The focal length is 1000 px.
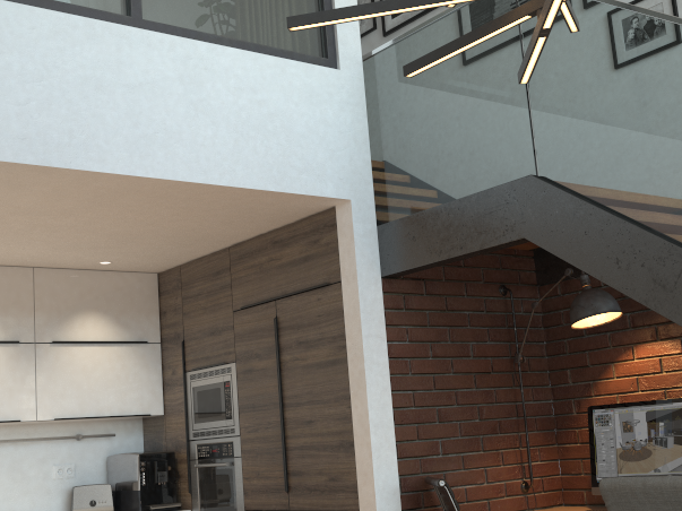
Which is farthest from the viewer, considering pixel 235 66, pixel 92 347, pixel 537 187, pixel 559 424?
pixel 92 347

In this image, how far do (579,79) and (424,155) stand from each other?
0.97m

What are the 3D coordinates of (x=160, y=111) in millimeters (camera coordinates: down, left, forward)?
(-652, 818, 4509)

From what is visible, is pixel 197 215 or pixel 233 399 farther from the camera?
pixel 233 399

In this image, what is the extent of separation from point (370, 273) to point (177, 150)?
1201 millimetres

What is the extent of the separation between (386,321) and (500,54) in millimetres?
1437

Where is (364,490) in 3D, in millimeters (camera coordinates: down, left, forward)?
(1147, -115, 4909)

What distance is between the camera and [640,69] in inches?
158

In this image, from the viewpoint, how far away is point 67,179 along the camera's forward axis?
14.2 ft

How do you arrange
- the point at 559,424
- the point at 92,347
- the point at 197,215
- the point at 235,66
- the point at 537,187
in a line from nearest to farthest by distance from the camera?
the point at 537,187, the point at 235,66, the point at 197,215, the point at 559,424, the point at 92,347

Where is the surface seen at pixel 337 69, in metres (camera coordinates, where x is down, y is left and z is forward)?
(-0.97, 0.02, 5.23)

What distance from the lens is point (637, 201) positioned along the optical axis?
158 inches

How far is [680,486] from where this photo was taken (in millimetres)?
3567

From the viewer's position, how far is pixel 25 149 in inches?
160

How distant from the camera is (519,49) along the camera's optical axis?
4536mm

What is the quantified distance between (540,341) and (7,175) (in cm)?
313

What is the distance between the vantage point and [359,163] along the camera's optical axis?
5.20 metres

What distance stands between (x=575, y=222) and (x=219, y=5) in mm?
2033

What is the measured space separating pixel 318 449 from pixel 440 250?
4.14 ft

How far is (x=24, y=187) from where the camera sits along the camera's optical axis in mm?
4401

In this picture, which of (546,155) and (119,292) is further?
(119,292)

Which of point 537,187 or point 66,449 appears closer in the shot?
point 537,187

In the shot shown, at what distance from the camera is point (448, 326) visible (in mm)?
5382
